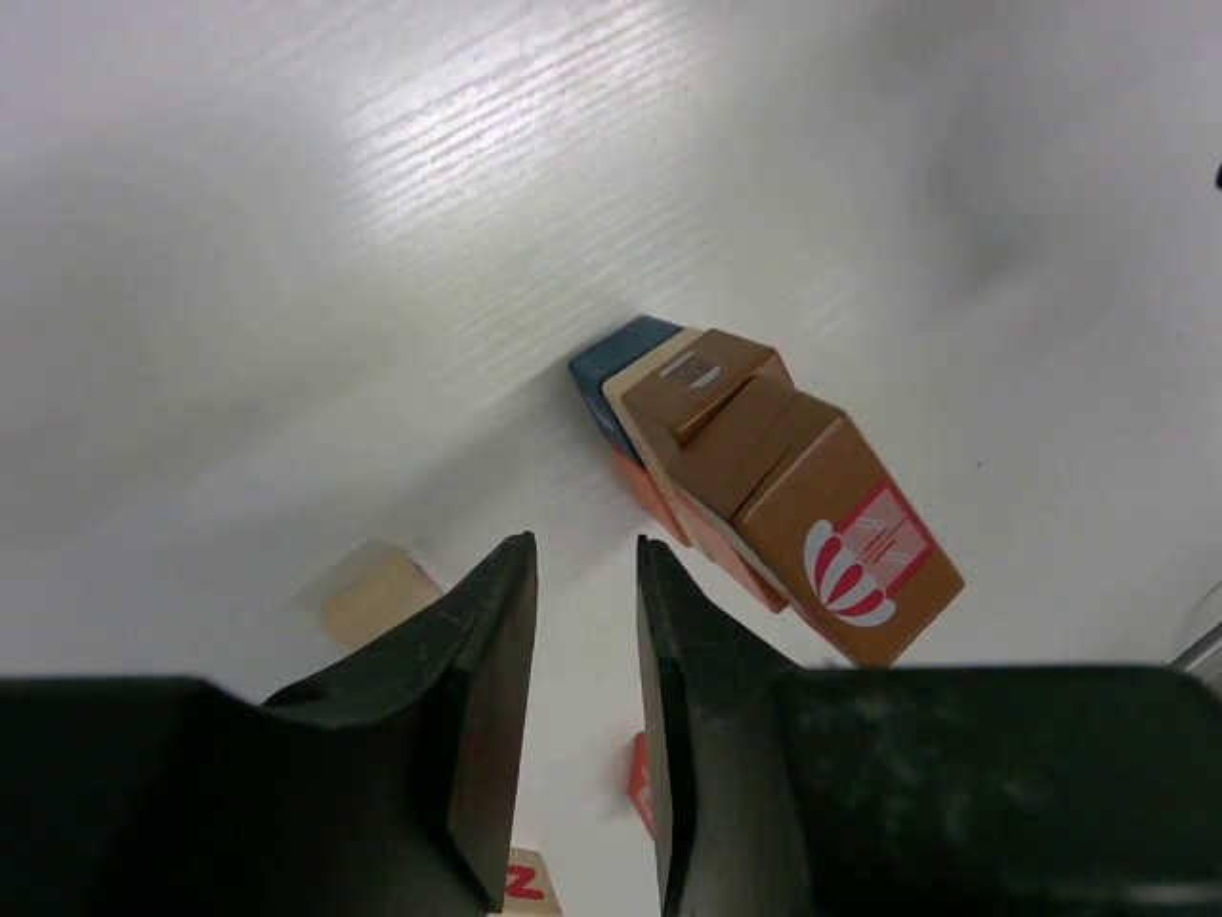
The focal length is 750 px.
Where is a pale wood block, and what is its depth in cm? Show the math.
Location: (392, 587)
Edges: (336, 640), (417, 567)
Size in pixels = √((417 − 336)² + (640 − 567)²) = 109 px
Actual size ≈ 3.0 cm
Depth = focal length × actual size / size in pixels = 750 × 3.0 / 109 = 20.6 cm
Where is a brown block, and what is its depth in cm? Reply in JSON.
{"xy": [527, 883], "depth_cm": 26.1}
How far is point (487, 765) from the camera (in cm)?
9.7
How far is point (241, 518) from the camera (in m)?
0.203
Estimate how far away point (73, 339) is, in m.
0.176
